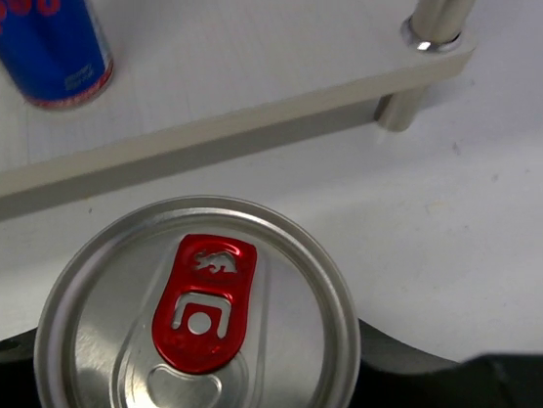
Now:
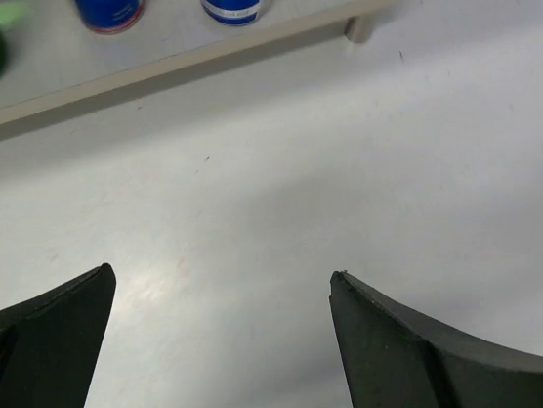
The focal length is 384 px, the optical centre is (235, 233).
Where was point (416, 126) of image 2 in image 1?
[489, 244]
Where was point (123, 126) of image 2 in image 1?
[68, 234]
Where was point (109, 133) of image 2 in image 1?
[48, 243]
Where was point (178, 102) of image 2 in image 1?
[146, 203]
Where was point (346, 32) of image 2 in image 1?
[377, 118]
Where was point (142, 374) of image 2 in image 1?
out of view
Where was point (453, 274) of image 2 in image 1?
out of view
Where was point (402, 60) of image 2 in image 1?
[457, 152]
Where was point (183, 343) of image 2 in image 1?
out of view
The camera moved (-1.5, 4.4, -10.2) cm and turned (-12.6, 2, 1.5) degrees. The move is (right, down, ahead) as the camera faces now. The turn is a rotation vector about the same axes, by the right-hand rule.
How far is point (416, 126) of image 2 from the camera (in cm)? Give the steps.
Match in image 1: (489, 244)
Lens distortion: small
Without the rotation = (489, 244) rotated by (12.6, -2, -1.5) degrees = (474, 153)
Disparity in x = 474 - 416 = 58 px
Pixels from centre = 474 - 235 = 239 px
Depth = (focal length * move right - pixels from centre * move ahead) / disparity = (384 * (-1.5) - 239 * (-10.2)) / 58 = (-576 - (-2437.8)) / 58 = 1861.8 / 58 = 32.1 cm
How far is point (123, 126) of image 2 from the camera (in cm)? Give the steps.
Match in image 1: (68, 234)
Lens distortion: small
Without the rotation = (68, 234) rotated by (12.6, -2, -1.5) degrees = (47, 152)
Disparity in x = 47 - 123 = -76 px
Pixels from centre = 47 - 235 = -188 px
Depth = (focal length * move right - pixels from centre * move ahead) / disparity = (384 * (-1.5) - (-188) * (-10.2)) / (-76) = (-576 - 1917.6) / (-76) = -2493.6 / (-76) = 32.8 cm
